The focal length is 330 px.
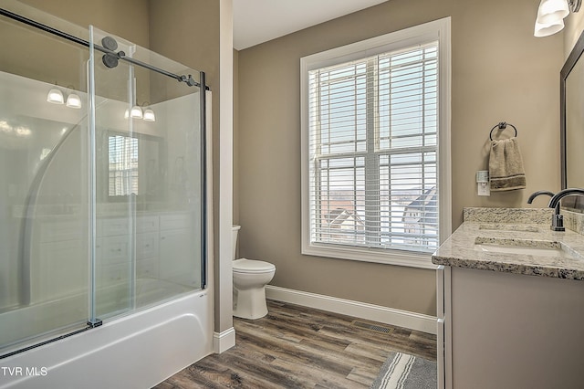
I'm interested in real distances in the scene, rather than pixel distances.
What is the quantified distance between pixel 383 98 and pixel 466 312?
6.91 ft

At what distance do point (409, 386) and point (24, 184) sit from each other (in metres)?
2.32

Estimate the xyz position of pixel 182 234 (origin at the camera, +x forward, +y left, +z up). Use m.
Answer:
(2.25, 0.75, -0.27)

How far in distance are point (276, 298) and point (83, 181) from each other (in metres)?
2.21

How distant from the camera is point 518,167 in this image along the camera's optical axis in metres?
2.22

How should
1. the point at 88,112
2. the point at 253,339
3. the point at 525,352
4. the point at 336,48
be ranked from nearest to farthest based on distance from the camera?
the point at 525,352 < the point at 88,112 < the point at 253,339 < the point at 336,48

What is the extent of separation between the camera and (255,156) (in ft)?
11.7

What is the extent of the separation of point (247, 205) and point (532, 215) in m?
2.54

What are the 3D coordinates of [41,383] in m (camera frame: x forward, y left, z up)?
(1.42, 1.08, -0.81)

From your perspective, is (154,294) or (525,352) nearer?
(525,352)

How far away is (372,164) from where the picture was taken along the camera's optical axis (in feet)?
9.51

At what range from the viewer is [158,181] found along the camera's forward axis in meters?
2.14

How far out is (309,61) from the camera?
3184 millimetres

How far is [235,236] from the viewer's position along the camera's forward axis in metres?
3.43

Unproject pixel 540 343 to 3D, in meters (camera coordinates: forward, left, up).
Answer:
(1.00, -0.75, -0.45)

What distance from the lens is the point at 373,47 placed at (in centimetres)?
284

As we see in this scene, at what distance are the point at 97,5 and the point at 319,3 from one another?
176 centimetres

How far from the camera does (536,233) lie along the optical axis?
1.83m

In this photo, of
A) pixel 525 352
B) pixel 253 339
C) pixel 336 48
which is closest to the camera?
pixel 525 352

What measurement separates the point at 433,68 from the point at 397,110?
1.35 ft

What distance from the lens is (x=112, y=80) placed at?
1.87 m

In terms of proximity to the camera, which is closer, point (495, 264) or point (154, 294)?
point (495, 264)

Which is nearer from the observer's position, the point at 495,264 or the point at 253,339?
the point at 495,264
